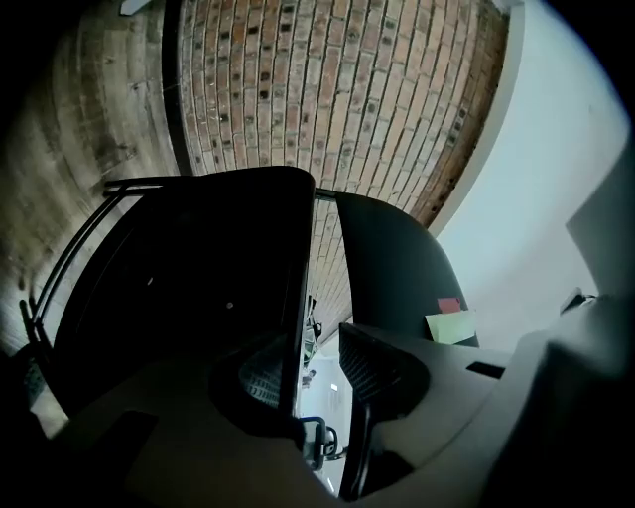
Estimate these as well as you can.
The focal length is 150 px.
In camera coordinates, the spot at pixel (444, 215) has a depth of 622 millimeters.
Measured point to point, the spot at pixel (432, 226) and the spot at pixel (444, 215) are 105 millimeters apart.
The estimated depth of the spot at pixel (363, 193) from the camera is 677 millimeters.
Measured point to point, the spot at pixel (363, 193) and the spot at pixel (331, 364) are 4649 millimeters apart.
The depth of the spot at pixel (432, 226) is 717 millimeters.
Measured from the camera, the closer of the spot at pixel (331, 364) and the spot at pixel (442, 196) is the spot at pixel (442, 196).
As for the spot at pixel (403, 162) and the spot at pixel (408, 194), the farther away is the spot at pixel (408, 194).
